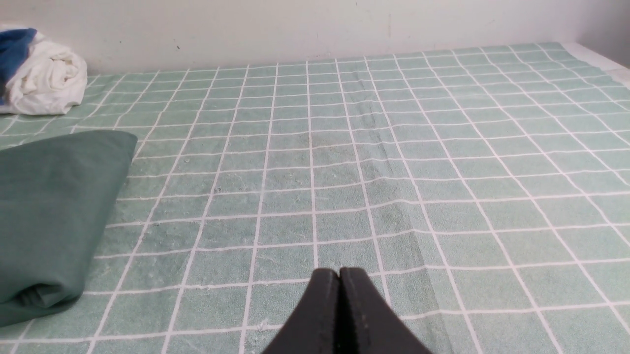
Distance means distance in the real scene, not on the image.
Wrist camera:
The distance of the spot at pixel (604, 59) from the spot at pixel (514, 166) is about 16 in.
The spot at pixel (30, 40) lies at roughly 25 in from the camera.
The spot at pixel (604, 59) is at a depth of 28 in.
